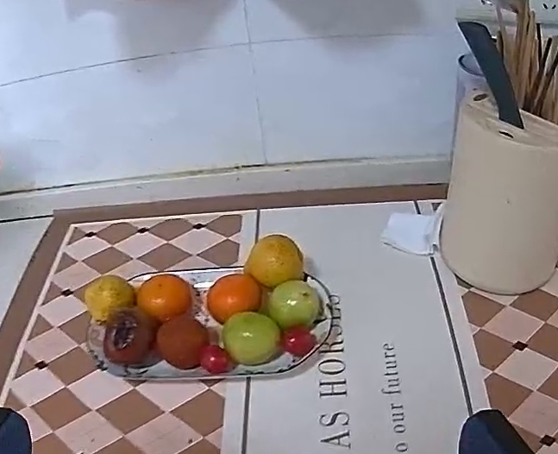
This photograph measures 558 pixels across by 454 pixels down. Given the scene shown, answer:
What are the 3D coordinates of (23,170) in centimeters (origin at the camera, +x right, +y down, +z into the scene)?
(-40.3, -9.5, 77.5)

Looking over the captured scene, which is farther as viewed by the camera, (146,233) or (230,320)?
(146,233)

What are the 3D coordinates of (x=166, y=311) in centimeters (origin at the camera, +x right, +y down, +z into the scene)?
(-12.4, 9.3, 57.6)

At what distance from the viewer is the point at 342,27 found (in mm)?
646

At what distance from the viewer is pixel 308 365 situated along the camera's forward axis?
556 millimetres

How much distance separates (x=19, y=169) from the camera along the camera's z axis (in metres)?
0.775

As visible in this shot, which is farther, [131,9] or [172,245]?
[172,245]

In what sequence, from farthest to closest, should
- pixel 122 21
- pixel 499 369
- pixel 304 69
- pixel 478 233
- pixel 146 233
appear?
pixel 146 233 > pixel 304 69 > pixel 122 21 > pixel 478 233 > pixel 499 369

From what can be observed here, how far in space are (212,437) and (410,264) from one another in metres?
0.326

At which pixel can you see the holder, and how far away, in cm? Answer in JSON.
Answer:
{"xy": [510, 202], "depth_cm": 52.9}

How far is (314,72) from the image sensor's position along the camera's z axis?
68.9 centimetres

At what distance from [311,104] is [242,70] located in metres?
0.105

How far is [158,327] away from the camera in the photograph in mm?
550

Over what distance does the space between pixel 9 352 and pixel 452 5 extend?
0.715m

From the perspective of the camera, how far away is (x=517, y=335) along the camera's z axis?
22.00 inches

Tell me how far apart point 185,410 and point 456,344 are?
302mm

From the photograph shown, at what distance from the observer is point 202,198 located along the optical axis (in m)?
0.804

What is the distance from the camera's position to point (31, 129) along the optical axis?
28.74 inches
